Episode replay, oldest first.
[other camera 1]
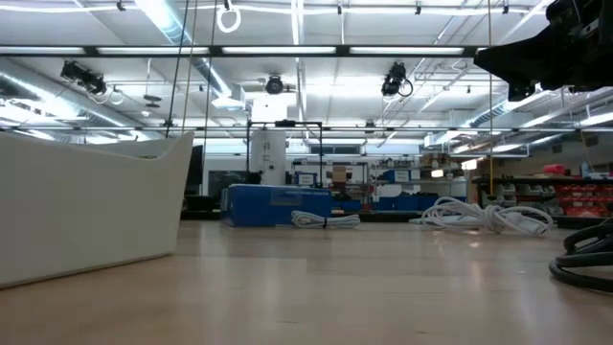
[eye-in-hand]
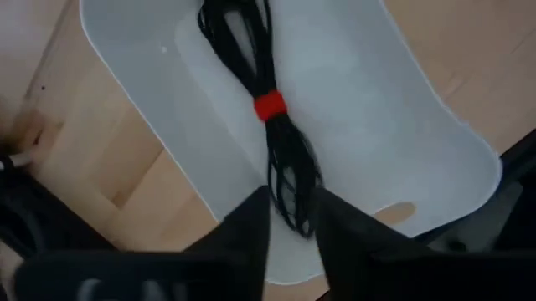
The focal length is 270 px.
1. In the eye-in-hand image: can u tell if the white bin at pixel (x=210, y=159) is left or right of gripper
left
